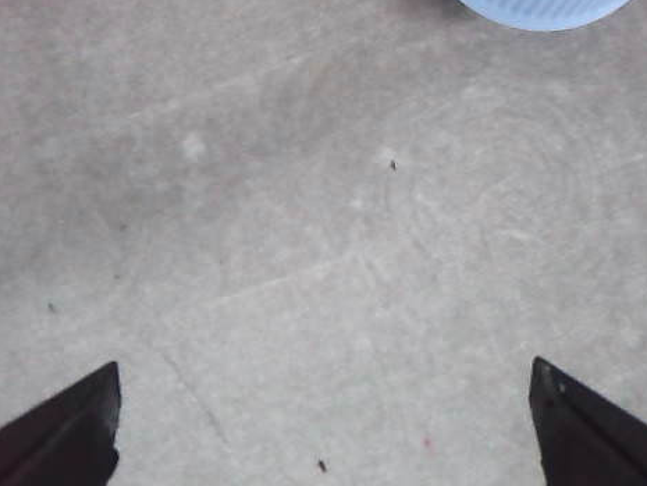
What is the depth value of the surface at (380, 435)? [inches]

10.2 in

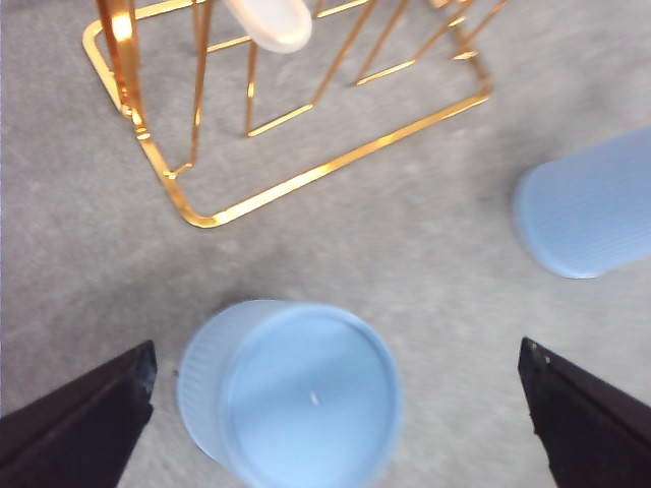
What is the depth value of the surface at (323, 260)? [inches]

10.5 in

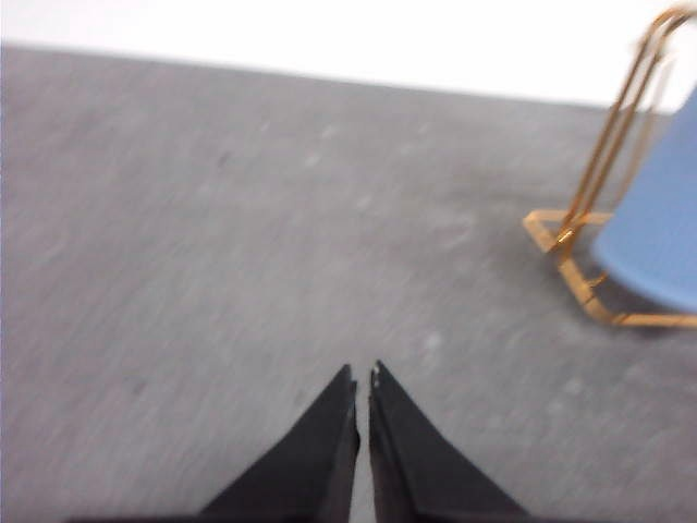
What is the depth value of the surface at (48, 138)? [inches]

16.2 in

